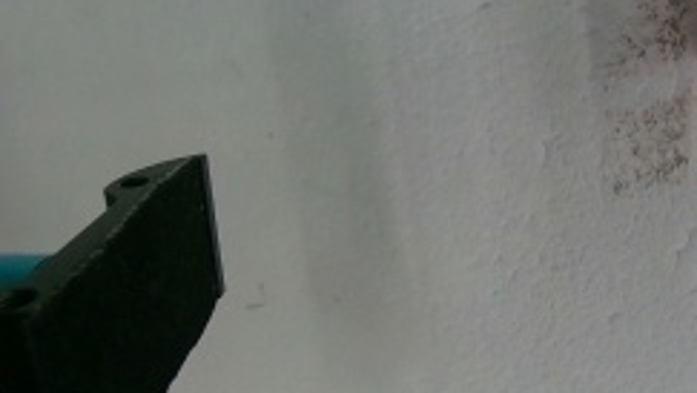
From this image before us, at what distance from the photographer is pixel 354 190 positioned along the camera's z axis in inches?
6.49

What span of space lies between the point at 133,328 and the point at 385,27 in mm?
98

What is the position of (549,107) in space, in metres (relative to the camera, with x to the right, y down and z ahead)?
(0.052, -0.023, 0.153)

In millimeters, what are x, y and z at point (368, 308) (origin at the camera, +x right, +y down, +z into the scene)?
(6, 30, 174)

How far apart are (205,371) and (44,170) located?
0.068 m

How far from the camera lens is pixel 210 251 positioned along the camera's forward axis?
0.331 ft

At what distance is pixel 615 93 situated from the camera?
151mm

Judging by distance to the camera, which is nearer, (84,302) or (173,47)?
(84,302)

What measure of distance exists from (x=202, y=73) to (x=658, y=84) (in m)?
0.115

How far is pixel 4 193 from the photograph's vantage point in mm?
173

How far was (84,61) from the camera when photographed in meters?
0.161

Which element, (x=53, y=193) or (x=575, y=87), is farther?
(x=53, y=193)

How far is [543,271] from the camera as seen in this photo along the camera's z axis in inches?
6.56

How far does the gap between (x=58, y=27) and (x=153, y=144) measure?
0.116 ft

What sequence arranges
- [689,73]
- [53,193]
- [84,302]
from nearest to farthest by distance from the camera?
[84,302]
[689,73]
[53,193]

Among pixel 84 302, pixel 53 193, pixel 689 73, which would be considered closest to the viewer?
pixel 84 302

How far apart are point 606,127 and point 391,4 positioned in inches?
2.50

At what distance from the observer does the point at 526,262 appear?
16.6 centimetres

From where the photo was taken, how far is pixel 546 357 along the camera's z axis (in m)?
0.175

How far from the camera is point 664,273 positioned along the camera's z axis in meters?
0.164

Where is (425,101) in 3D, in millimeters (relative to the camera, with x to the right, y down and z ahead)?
(20, -24, 156)

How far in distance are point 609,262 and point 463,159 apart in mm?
50
